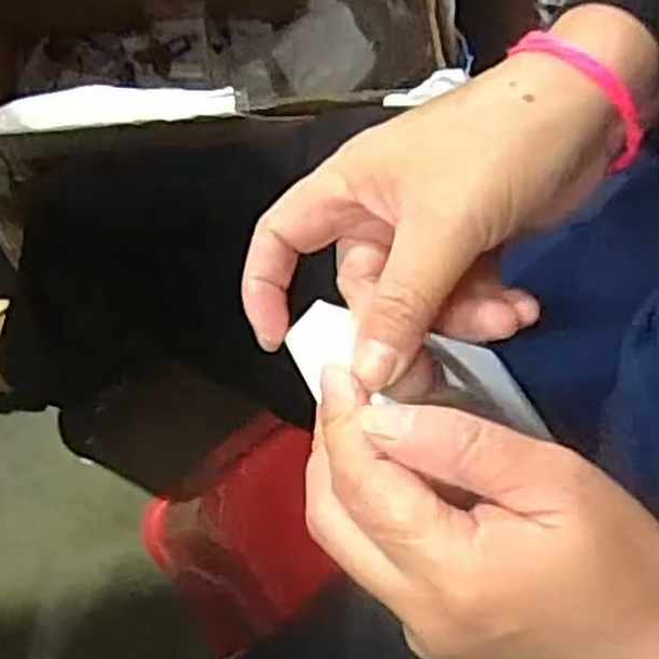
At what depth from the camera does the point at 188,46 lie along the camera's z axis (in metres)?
0.934

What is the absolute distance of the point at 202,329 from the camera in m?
0.693

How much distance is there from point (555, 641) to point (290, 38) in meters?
0.746

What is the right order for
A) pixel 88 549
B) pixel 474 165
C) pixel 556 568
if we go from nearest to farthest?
pixel 556 568 < pixel 474 165 < pixel 88 549

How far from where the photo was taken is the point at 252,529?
0.517 metres

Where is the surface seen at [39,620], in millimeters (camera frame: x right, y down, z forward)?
(-300, 301, 891)

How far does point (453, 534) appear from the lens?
23.6 cm

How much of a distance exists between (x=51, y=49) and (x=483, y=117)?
0.787m

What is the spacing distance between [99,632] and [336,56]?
0.634 meters

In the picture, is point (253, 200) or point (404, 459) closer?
point (404, 459)

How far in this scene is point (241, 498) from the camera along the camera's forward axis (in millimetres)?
525

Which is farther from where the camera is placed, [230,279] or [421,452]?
[230,279]

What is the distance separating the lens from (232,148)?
2.201 ft

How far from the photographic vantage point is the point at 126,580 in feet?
3.015

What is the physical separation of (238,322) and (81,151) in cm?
18.1

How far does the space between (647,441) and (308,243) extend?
12.4cm

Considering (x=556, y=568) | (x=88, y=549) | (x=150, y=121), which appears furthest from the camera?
(x=88, y=549)

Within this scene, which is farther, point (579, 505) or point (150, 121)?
point (150, 121)

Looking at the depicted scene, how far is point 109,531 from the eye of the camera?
0.935m

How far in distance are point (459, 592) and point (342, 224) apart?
0.121m

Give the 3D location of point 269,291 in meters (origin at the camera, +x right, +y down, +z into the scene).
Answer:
(-0.020, -0.013, 0.294)

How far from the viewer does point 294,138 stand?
0.673 m

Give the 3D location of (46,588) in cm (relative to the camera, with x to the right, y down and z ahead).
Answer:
(-29.8, 27.3, 90.5)
